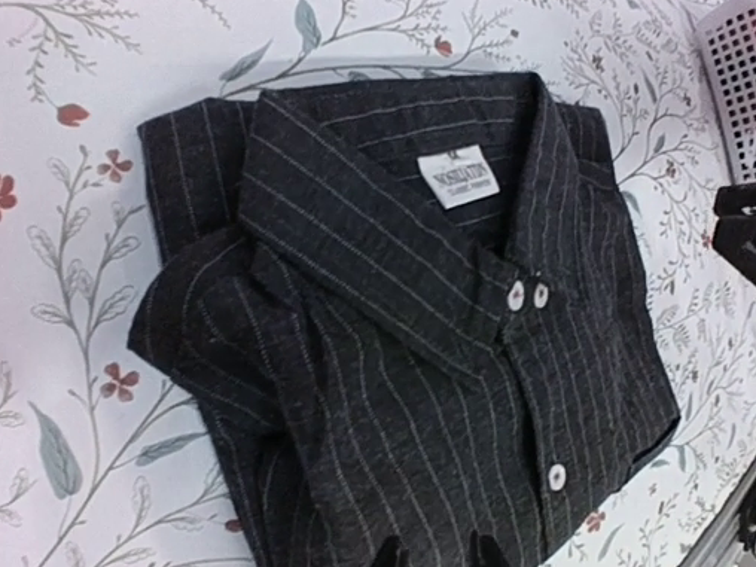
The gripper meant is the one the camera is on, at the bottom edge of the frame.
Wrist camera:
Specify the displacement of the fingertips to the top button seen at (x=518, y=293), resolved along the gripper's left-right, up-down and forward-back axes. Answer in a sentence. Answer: Move the gripper 30 mm right, 6 mm up and 112 mm forward.
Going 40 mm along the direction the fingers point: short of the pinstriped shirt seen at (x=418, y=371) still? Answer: Yep.
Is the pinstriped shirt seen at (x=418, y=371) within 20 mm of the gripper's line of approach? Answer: Yep.
